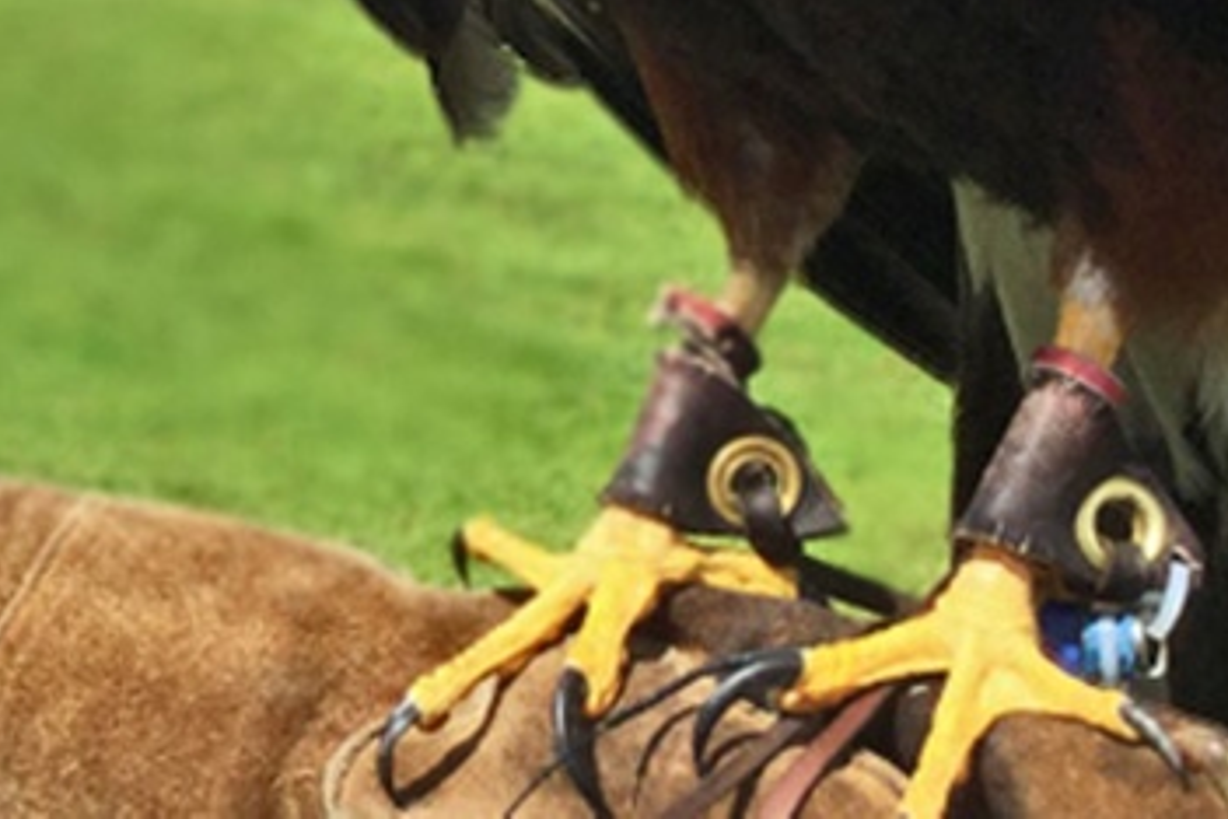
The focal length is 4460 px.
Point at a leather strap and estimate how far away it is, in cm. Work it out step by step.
Location: (1079, 491)
Opposite edges: (1030, 372), (1142, 600)
Span in pixels = sqrt((1142 - 1030)^2 + (600 - 372)^2) = 254 px
Actual span ≈ 6.0 cm
Distance from the camera = focal length * actual span / span in pixels = 4460 * 6.0 / 254 = 105.4 cm
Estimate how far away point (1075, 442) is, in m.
1.057
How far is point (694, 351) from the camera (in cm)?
112.9
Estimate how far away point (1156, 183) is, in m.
1.086
